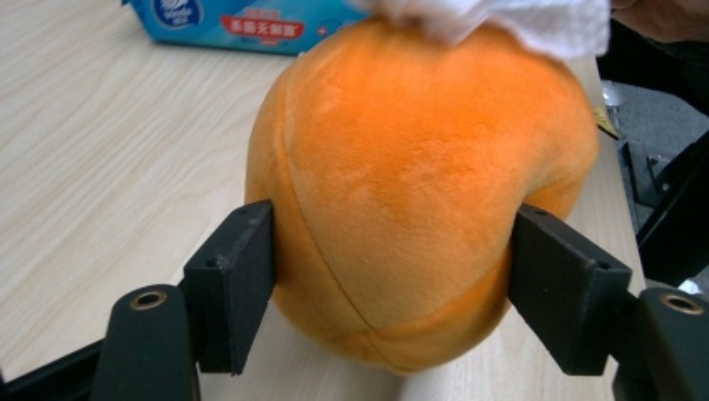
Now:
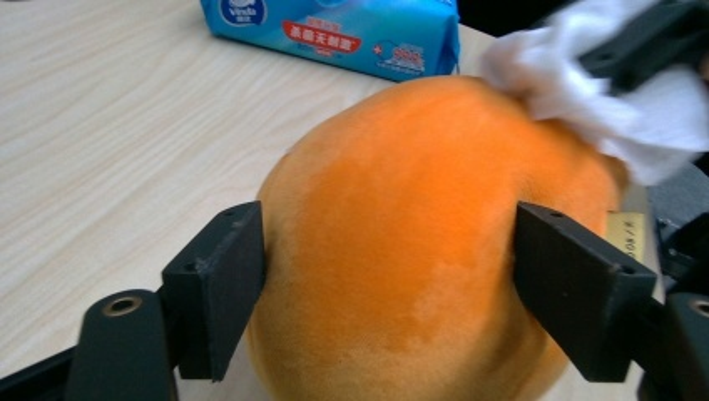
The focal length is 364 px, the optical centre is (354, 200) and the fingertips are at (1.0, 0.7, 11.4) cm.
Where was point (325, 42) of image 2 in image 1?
[268, 32]
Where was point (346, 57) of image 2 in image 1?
[293, 44]
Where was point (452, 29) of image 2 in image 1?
out of view
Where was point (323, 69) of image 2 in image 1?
[272, 59]
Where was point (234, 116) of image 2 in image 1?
[185, 122]
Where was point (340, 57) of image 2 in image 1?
[286, 45]
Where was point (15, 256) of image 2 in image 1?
out of view
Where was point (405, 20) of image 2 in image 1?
out of view
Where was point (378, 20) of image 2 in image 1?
[317, 1]
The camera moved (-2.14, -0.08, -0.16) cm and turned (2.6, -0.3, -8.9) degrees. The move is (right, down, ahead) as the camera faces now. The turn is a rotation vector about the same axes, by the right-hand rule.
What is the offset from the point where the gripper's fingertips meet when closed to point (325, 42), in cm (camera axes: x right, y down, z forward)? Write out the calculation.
Match in image 1: (268, 32)
Lens distortion: small
Corrected for the turn = (268, 32) rotated by (-2.6, 0.3, 8.9) degrees = (297, 41)
Shift in x = 297 - 325 = -28 px
Pixels from centre = 297 - 354 = -57 px
Depth = (focal length * move right - pixels from centre * move ahead) / shift = (364 * (-2.14) - (-57) * (-0.16)) / (-28) = (-778.96 - 9.12) / (-28) = -788.08 / (-28) = 28.1 cm
Right of the camera = (x - centre x) * depth / focal length = (325 - 354) * 28.1 / 364 = -2.2 cm
Down from the camera = (y - centre y) * depth / focal length = (42 - 200) * 28.1 / 364 = -12.2 cm
Offset = (right, down, depth) - fingertips = (-2.2, -12.2, 28.1) - (1.0, 0.7, 11.4) = (-3.2, -12.9, 16.7) cm
Between the fingers? no
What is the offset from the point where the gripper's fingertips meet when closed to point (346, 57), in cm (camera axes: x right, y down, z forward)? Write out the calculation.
Match in image 1: (293, 44)
Lens distortion: small
Corrected for the turn = (293, 44) rotated by (-2.6, 0.3, 8.9) degrees = (319, 56)
Shift in x = 319 - 346 = -27 px
Pixels from centre = 319 - 354 = -35 px
Depth = (focal length * move right - pixels from centre * move ahead) / shift = (364 * (-2.14) - (-35) * (-0.16)) / (-27) = (-778.96 - 5.6) / (-27) = -784.56 / (-27) = 29.1 cm
Right of the camera = (x - centre x) * depth / focal length = (346 - 354) * 29.1 / 364 = -0.6 cm
Down from the camera = (y - centre y) * depth / focal length = (57 - 200) * 29.1 / 364 = -11.4 cm
Offset = (right, down, depth) - fingertips = (-0.6, -11.4, 29.1) - (1.0, 0.7, 11.4) = (-1.6, -12.1, 17.7) cm
Between the fingers? no
